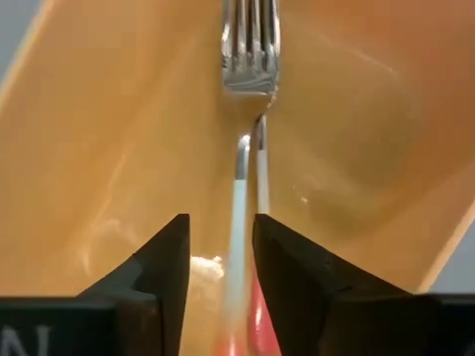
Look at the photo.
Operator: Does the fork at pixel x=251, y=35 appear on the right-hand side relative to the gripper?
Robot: Yes
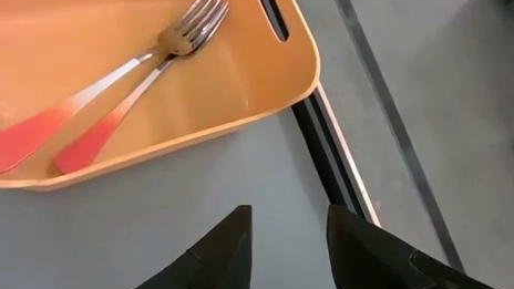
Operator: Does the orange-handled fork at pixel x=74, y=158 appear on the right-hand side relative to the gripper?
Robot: No
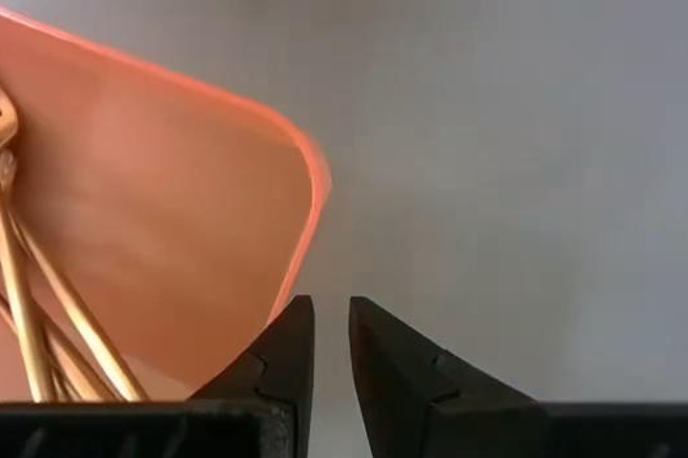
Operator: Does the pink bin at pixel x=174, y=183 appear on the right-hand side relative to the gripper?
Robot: No
